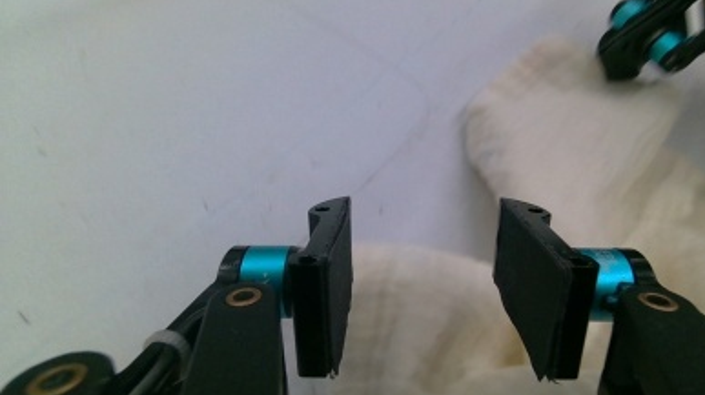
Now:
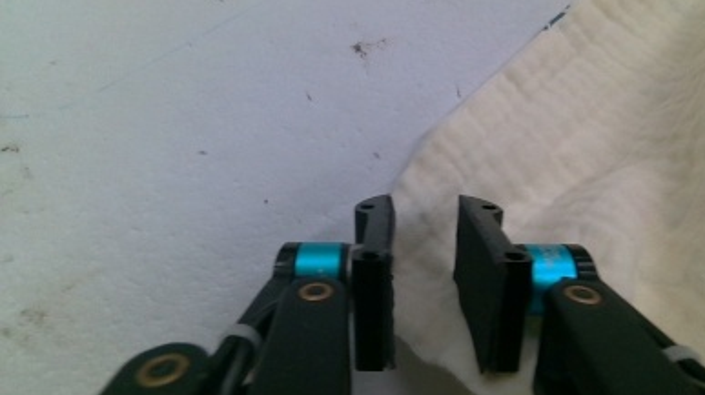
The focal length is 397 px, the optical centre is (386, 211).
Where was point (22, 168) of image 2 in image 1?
out of view
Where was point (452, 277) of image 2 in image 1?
moved
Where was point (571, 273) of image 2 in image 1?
on the gripper
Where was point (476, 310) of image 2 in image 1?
on the gripper
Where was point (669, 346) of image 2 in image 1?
on the gripper
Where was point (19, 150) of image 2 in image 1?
out of view
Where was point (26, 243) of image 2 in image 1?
out of view
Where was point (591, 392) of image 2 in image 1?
on the gripper
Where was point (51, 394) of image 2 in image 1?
out of view
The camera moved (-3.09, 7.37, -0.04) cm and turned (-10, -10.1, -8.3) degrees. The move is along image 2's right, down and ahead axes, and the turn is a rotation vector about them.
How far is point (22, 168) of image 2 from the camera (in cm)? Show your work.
Same point in image 1: out of view, so can't triangulate
Depth ≈ 11.9 cm
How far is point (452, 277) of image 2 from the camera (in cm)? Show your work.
Same point in image 1: it moved, so can't triangulate
Depth ≈ 9.7 cm
